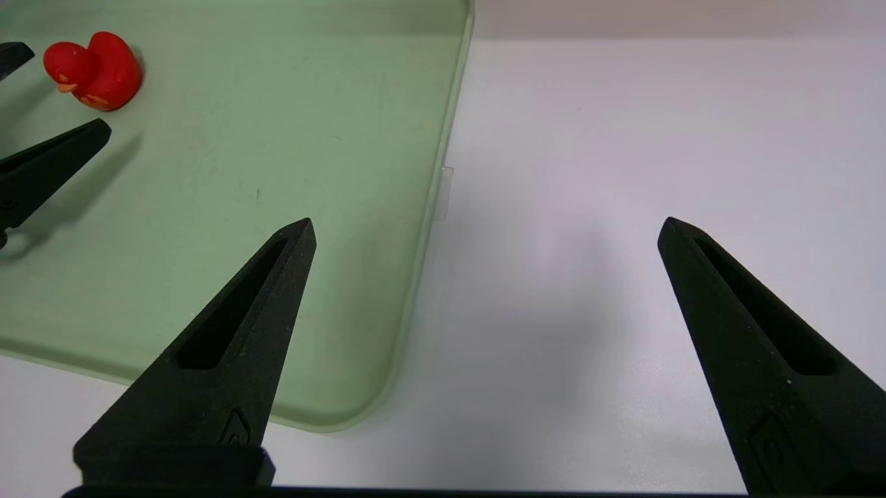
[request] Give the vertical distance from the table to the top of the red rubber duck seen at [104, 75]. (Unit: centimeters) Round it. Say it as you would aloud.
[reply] Four centimetres.
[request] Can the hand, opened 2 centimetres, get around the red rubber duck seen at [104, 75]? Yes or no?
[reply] No.
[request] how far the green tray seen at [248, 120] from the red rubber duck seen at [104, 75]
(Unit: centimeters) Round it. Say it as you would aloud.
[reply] Ten centimetres.
